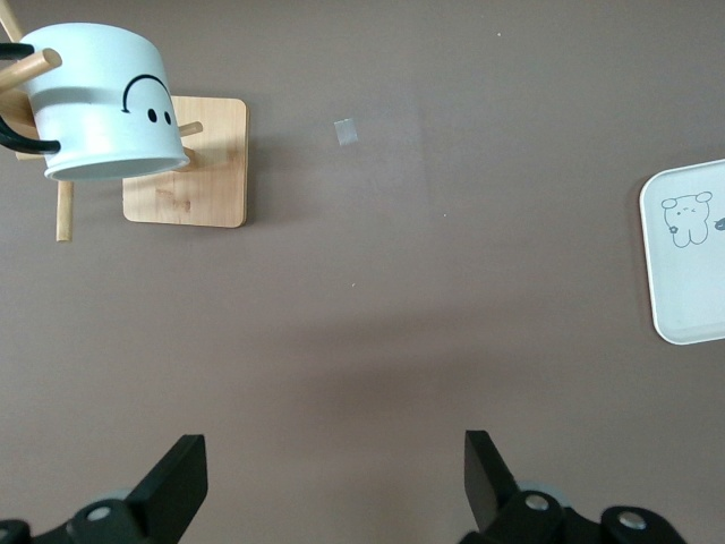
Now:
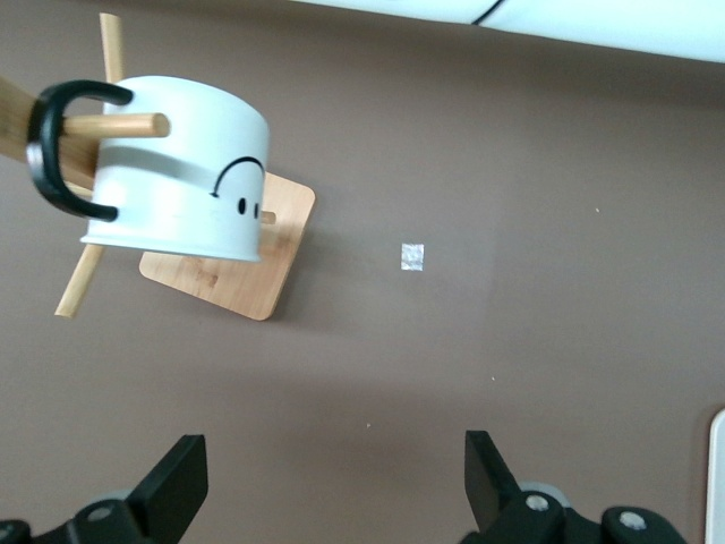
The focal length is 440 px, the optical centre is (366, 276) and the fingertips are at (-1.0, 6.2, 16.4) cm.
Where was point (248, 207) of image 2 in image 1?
[158, 115]
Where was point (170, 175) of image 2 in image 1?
[85, 102]
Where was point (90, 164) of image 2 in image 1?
[29, 117]
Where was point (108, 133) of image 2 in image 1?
[21, 77]
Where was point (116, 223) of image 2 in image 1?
[62, 152]
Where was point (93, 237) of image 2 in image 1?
[52, 167]
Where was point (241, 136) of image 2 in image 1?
[131, 58]
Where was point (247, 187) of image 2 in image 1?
[151, 99]
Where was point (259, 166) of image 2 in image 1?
[157, 80]
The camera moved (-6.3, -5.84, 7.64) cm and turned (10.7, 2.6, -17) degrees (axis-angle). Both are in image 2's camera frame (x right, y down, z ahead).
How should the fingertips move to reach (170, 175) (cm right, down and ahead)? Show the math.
Same point in image 1: (85, 102)
Lens distortion: small
Corrected for the turn = (85, 102) rotated by (-10.7, -2.6, 17) degrees = (127, 115)
Disparity in y = 115 - 175 = -60 px
Pixels from centre = 115 - 276 = -161 px
Depth = (focal length * move down - pixels from centre * move ahead) / disparity = (440 * (-5.84) - (-161) * 7.64) / (-60) = (-2569.6 - (-1230.04)) / (-60) = -1339.56 / (-60) = 22.3 cm
Right of the camera = (x - centre x) * depth / focal length = (170 - 366) * 22.3 / 440 = -9.9 cm
Down from the camera = (y - centre y) * depth / focal length = (175 - 276) * 22.3 / 440 = -5.1 cm
Offset = (right, down, depth) - fingertips = (-9.9, -5.1, 22.3) - (-1.0, 6.2, 16.4) = (-8.9, -11.3, 5.9) cm
Is that point where the fingertips would close? no
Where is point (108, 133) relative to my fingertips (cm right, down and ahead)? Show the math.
Same point in image 1: (21, 77)
Lens distortion: small
Corrected for the turn = (21, 77) rotated by (-10.7, -2.6, 17) degrees = (77, 76)
Disparity in y = 76 - 133 = -57 px
Pixels from centre = 76 - 276 = -200 px
Depth = (focal length * move down - pixels from centre * move ahead) / disparity = (440 * (-5.84) - (-200) * 7.64) / (-57) = (-2569.6 - (-1528)) / (-57) = -1041.6 / (-57) = 18.3 cm
Right of the camera: about -10.9 cm
Down from the camera: about -6.0 cm
Offset = (right, down, depth) - fingertips = (-10.9, -6.0, 18.3) - (-1.0, 6.2, 16.4) = (-9.9, -12.2, 1.9) cm
Is that point where the fingertips would close? no
